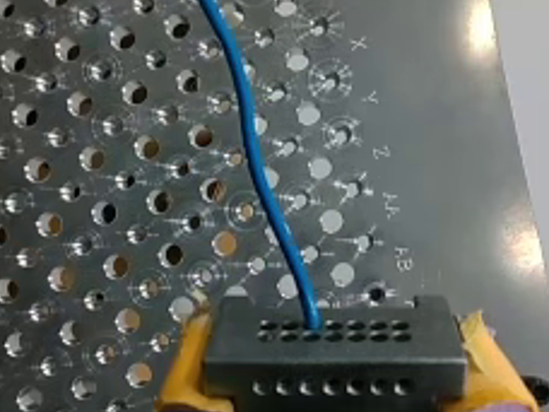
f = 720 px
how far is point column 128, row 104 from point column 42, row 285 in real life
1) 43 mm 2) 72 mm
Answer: 2) 72 mm
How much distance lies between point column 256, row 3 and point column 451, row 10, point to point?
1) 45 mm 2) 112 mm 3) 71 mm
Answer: 3) 71 mm
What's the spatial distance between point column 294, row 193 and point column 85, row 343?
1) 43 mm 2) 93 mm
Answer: 2) 93 mm
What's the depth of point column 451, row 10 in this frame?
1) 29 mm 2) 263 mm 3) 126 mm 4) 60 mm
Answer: 2) 263 mm
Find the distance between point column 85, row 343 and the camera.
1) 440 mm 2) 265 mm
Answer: 2) 265 mm
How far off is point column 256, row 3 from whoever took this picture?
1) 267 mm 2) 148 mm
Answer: 1) 267 mm
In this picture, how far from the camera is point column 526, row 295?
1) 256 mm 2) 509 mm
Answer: 1) 256 mm
